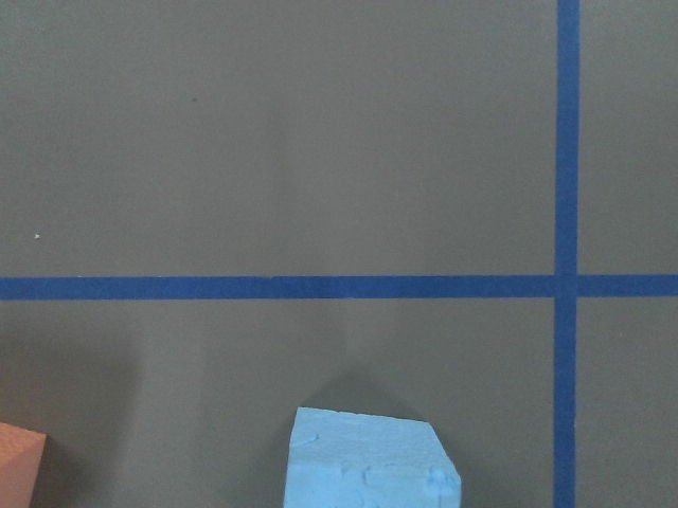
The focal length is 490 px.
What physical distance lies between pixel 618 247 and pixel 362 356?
0.409 feet

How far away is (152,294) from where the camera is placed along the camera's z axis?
216 mm

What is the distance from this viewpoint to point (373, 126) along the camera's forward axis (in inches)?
8.52

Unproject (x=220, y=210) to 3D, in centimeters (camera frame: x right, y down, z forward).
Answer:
(-5.2, -2.0, 21.6)

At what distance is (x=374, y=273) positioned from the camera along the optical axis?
21.8 centimetres

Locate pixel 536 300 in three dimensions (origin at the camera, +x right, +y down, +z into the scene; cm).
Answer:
(8.8, 2.0, 22.0)

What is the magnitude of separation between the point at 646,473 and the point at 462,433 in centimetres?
8.8

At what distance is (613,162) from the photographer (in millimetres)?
219

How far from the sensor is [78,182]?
21.4 centimetres

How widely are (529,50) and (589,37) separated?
0.091 feet

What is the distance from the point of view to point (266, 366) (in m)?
0.22

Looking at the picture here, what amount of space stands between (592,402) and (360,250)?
12.6 centimetres

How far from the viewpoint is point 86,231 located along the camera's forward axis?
0.703 feet

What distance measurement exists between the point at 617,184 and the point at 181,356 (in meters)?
0.21

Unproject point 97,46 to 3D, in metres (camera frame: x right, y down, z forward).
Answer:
(-0.104, -0.091, 0.212)

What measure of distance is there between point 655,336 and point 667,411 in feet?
0.12

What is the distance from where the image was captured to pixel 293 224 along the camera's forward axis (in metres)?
0.22

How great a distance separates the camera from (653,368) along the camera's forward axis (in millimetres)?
222
